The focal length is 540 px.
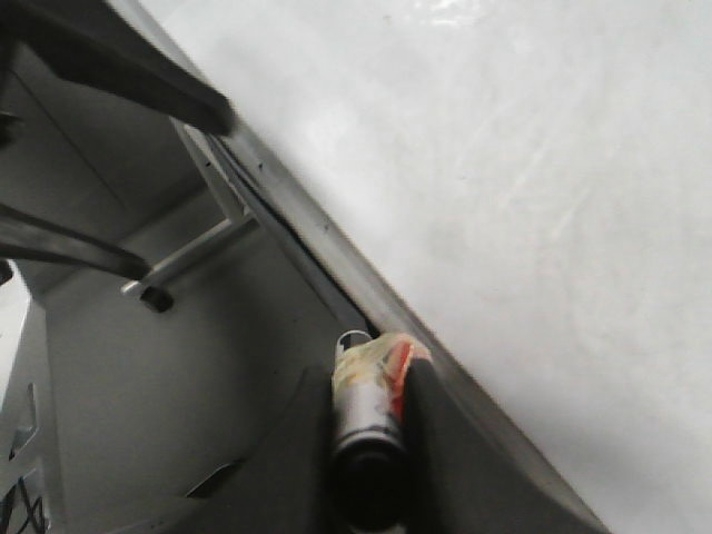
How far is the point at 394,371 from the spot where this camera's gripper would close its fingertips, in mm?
10

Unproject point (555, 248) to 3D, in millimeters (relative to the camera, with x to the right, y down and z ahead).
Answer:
(75, -3, 209)

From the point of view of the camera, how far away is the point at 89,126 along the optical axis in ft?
3.625

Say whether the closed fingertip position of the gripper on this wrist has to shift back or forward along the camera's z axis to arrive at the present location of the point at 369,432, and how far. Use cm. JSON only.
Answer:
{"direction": "back", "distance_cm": 2.6}

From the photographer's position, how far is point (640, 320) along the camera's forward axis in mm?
192

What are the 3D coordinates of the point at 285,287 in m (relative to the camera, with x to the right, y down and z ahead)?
(-0.168, 0.072, 1.219)

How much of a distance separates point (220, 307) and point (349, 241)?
1.043 metres

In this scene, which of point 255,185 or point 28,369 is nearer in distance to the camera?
point 255,185

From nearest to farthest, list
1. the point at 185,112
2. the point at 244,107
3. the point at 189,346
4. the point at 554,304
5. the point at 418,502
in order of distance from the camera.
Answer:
the point at 418,502
the point at 185,112
the point at 554,304
the point at 244,107
the point at 189,346

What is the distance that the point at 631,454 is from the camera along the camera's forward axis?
0.199 meters

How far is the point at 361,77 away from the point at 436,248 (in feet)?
0.300

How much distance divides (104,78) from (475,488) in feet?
0.514

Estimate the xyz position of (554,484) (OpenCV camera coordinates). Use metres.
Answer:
(0.077, 0.090, 0.217)

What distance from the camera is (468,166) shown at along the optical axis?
23.0cm

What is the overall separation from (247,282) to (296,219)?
0.987 meters

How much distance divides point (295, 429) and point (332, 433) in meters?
0.015

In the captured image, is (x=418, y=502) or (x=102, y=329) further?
(x=102, y=329)

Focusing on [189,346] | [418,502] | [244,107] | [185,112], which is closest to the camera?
[418,502]

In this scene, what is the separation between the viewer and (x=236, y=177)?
36.3cm

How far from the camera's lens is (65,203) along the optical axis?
1.241m

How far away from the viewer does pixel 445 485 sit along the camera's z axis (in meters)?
0.069

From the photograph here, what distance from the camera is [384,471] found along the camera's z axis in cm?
9.0

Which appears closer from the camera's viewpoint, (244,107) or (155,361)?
(244,107)

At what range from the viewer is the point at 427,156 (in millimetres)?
243

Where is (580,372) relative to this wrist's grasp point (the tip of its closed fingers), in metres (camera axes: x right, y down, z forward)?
(0.083, 0.012, 0.091)

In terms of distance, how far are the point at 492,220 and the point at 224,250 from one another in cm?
114.0

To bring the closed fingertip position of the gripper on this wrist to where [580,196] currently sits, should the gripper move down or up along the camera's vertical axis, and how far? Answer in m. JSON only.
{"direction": "up", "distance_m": 0.053}
